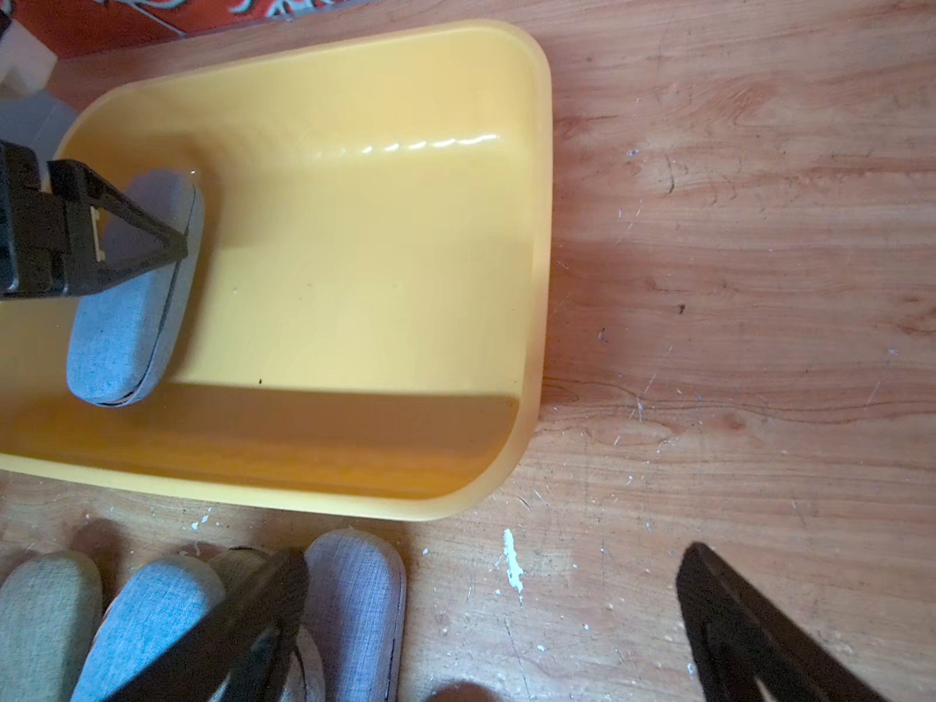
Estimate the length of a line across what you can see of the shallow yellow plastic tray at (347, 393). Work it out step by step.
Actual size ≈ 25.3 cm
Edges: (241, 503), (277, 55)
Size in pixels = √((277 − 241)² + (503 − 55)²) = 449 px
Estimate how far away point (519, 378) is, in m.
0.24
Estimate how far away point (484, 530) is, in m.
0.22
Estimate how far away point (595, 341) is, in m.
0.23
